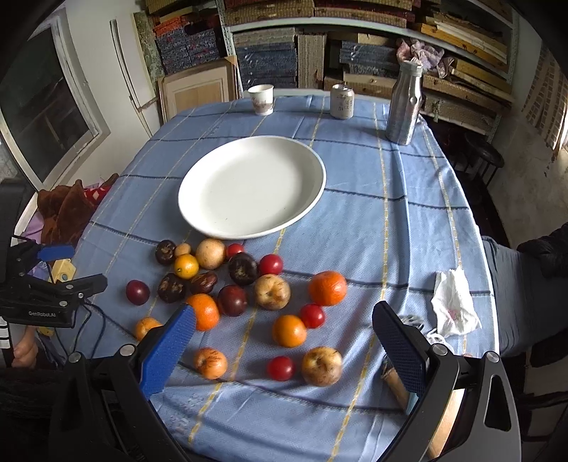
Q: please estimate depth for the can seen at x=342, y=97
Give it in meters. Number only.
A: 0.455
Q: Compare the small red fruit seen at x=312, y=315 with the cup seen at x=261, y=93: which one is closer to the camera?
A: small red fruit
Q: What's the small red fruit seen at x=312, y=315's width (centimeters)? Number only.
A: 2.6
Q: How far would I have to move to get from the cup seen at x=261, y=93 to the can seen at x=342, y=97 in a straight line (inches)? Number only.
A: 8.6
